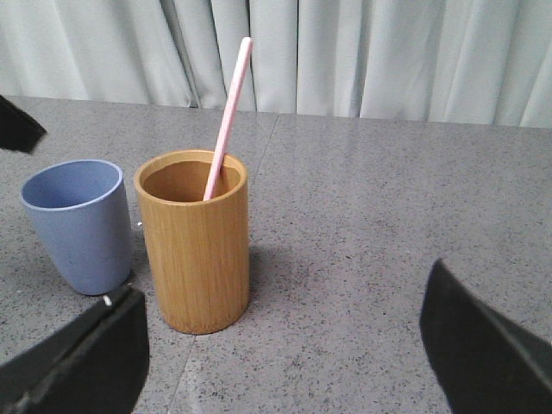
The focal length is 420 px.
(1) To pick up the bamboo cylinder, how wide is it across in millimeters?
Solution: That'd be about 77 millimetres.
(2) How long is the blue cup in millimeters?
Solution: I'd put the blue cup at 120 millimetres.
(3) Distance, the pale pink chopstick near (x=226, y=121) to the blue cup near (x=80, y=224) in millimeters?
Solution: roughly 138 millimetres
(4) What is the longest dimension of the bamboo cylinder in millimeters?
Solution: around 149 millimetres
